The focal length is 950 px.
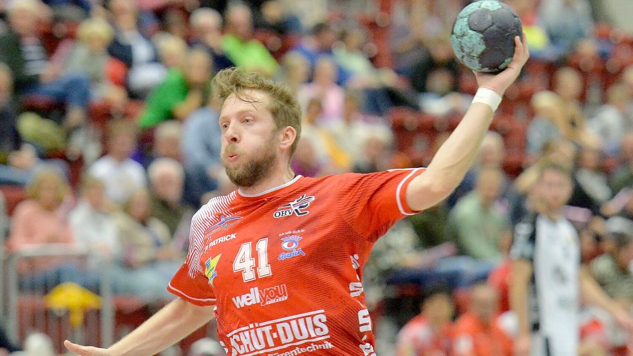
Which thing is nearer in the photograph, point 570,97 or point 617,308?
point 617,308

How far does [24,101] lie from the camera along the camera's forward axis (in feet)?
34.0

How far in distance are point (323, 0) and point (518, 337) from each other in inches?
400

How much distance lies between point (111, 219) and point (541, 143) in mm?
6549

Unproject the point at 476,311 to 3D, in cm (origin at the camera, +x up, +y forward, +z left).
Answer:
(-132, 941, -158)

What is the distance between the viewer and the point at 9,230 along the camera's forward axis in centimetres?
877

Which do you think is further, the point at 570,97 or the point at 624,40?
the point at 624,40

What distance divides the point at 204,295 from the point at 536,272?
390 centimetres

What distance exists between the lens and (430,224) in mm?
11133

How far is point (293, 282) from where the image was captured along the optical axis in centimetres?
376

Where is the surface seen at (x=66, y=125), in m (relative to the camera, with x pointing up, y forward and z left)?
(0.57, 10.48, 2.75)

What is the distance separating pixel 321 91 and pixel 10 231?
4824mm

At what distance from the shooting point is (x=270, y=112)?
159 inches

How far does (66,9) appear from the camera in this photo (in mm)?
11805

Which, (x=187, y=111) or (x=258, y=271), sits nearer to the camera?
(x=258, y=271)

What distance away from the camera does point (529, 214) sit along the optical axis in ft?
25.3

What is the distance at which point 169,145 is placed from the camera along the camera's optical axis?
10234 mm

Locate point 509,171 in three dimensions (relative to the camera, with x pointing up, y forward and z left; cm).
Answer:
(9, 1370, -276)

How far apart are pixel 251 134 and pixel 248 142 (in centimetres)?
4

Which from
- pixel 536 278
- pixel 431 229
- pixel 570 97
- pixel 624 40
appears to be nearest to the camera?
pixel 536 278

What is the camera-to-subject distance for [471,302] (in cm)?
962

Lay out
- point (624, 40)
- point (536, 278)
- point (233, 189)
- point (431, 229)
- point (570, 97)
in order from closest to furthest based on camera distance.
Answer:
point (536, 278) < point (233, 189) < point (431, 229) < point (570, 97) < point (624, 40)

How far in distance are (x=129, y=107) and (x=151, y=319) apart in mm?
7140
